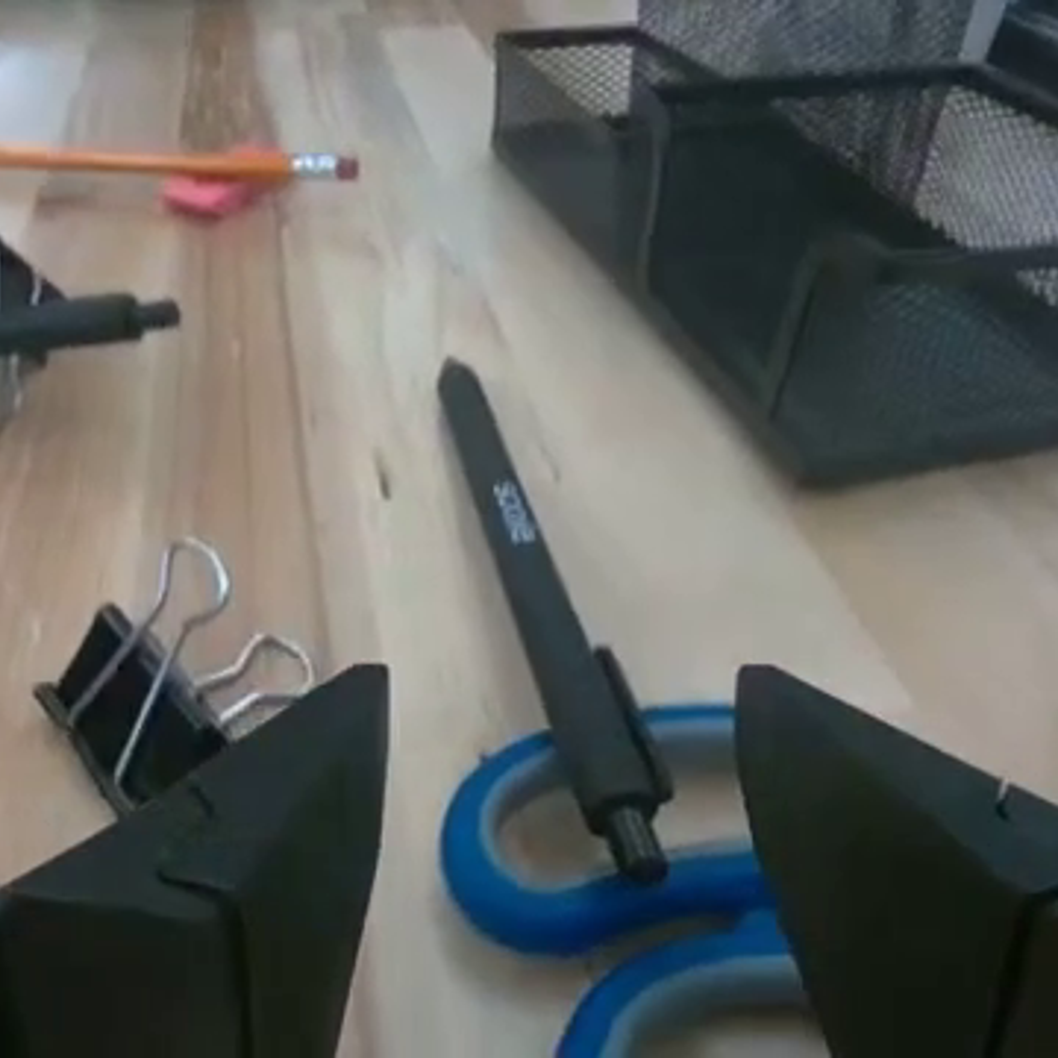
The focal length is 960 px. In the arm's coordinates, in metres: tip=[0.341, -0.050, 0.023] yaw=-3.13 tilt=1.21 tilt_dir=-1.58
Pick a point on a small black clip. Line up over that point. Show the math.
Small black clip: at (163, 692)
Spot straight below the gripper: (531, 878)
Offset right in the image ≈ -0.056 m
Offset up in the image ≈ 0.022 m
Image right, in the arm's axes = (cos(yaw), sin(yaw)) = (cos(-3.13), sin(-3.13)) = (-1.000, -0.012)
Image up, in the arm's axes = (-sin(yaw), cos(yaw)) = (0.012, -1.000)
Move = offset right × image right + offset up × image up = -0.056 × (-1.000, -0.012) + 0.022 × (0.012, -1.000) = (0.056, -0.021) m
Goal = tip + move = (0.341, -0.050) + (0.056, -0.021) = (0.397, -0.071) m
Length of the move = √(0.056² + (-0.021)²) = 0.060 m
Lined up already (within 0.02 m)? 0.060 ≥ 0.02, so no
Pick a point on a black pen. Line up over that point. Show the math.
Black pen: at (530, 559)
Spot straight below the gripper: (531, 878)
Offset right in the image ≈ 0.001 m
Offset up in the image ≈ 0.051 m
Image right, in the arm's axes = (cos(yaw), sin(yaw)) = (cos(-3.13), sin(-3.13)) = (-1.000, -0.012)
Image up, in the arm's axes = (-sin(yaw), cos(yaw)) = (0.012, -1.000)
Move = offset right × image right + offset up × image up = 0.001 × (-1.000, -0.012) + 0.051 × (0.012, -1.000) = (0.000, -0.051) m
Goal = tip + move = (0.341, -0.050) + (0.000, -0.051) = (0.341, -0.101) m
Length of the move = √(0.000² + (-0.051)²) = 0.051 m
Lined up already (within 0.02 m)? 0.051 ≥ 0.02, so no
